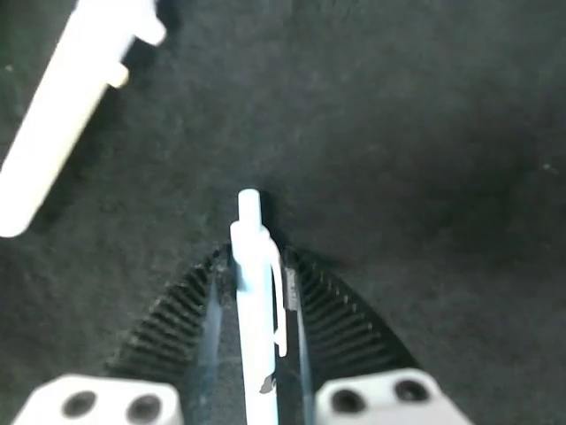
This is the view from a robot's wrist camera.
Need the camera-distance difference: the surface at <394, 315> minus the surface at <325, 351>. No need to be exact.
Around 42mm, I think.
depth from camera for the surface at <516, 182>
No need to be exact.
Close to 108mm.
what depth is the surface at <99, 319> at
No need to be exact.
Its depth is about 140mm.
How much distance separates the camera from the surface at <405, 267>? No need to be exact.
It's roughly 123mm from the lens.
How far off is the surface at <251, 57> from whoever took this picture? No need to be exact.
96mm from the camera.
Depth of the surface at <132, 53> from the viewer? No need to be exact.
I'd estimate 97mm.
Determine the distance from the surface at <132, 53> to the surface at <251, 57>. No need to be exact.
Roughly 29mm in a straight line.
